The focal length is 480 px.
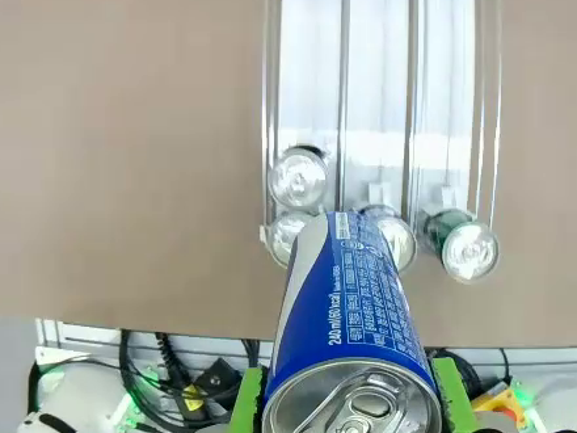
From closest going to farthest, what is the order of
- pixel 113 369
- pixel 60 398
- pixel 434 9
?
pixel 434 9
pixel 60 398
pixel 113 369

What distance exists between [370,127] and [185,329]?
0.328m

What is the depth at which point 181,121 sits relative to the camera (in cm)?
52.8

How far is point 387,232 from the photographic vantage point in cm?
38.4

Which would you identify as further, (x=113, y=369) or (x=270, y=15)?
(x=113, y=369)

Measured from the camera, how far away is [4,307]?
1.941 feet

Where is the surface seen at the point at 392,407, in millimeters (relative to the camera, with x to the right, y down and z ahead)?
(27, 49, 114)

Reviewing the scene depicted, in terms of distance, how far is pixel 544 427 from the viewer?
2.064 ft

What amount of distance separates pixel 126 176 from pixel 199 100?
12.6 cm

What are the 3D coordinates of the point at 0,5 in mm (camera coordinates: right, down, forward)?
(-392, -294, 519)

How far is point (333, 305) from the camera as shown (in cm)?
14.1

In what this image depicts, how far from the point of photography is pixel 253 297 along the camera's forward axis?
55.6cm

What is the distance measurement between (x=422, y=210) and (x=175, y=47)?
335 mm

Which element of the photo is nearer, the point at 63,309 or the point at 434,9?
the point at 434,9

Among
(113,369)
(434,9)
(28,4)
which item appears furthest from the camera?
(113,369)

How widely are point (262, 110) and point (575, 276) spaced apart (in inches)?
16.98

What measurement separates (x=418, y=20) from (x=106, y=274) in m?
0.478

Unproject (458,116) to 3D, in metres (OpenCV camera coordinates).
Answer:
(0.186, -0.113, 0.495)

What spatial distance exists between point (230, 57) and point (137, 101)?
0.395ft

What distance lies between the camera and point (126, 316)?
1.886ft

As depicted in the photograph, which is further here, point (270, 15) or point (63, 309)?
point (63, 309)

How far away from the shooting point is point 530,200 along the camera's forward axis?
0.509 m

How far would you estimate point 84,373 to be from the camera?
71.7cm
